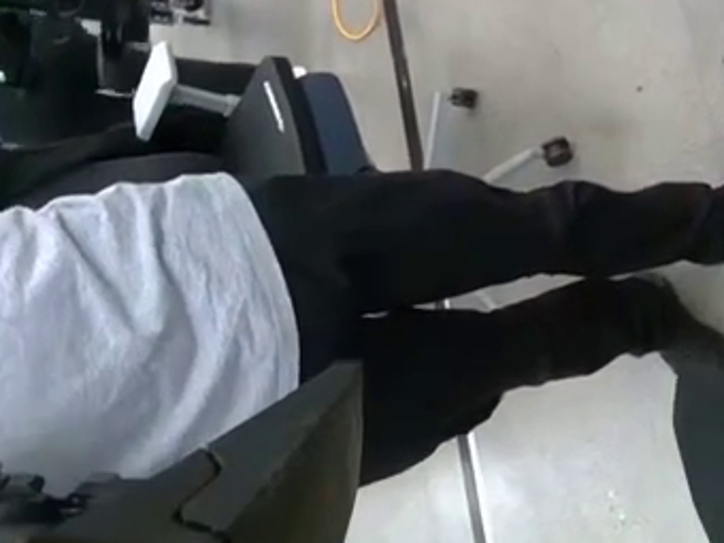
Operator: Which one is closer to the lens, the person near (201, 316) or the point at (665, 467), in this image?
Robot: person near (201, 316)
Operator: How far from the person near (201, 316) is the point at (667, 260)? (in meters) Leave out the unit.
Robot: 0.814
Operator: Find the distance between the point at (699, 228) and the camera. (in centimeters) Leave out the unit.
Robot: 111.1
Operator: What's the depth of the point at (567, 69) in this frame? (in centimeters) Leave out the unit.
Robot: 152.3
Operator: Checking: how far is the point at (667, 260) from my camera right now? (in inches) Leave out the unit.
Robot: 44.3
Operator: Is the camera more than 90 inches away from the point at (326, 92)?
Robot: no
